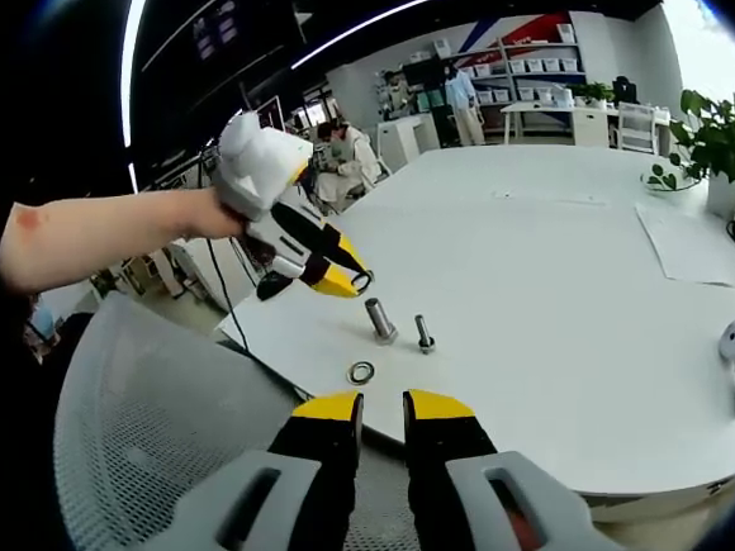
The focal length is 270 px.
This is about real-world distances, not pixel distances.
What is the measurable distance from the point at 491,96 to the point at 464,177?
492.9cm

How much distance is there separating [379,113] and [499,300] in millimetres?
5731

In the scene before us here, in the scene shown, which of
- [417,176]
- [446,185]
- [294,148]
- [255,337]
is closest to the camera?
[294,148]

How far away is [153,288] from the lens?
375.7 cm

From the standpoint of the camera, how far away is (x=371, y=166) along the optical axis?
233.6 cm

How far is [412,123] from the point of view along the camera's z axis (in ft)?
11.37

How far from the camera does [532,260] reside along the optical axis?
0.38m

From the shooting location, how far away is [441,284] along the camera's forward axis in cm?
41.4

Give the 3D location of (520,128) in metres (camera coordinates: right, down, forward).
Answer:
(2.836, -2.751, 3.845)

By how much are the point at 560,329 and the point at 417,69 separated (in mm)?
4330

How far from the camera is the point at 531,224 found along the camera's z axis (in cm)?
45.4

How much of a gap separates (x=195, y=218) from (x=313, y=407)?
21.8 centimetres

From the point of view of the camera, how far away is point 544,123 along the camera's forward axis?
3577mm

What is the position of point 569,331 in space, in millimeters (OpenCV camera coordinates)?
(248, 69, 255)

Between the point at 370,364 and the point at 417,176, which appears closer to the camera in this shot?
the point at 370,364

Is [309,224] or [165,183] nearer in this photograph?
[309,224]

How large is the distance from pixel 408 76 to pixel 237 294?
386.6 cm

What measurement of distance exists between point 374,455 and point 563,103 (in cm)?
342.5

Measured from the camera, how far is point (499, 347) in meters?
0.28

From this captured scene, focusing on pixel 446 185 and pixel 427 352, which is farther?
pixel 446 185

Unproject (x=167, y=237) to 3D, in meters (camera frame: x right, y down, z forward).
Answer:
(-0.210, -0.039, 0.222)

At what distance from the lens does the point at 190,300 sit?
272.6 centimetres

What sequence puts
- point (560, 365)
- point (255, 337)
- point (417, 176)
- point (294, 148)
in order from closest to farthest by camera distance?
1. point (294, 148)
2. point (560, 365)
3. point (255, 337)
4. point (417, 176)
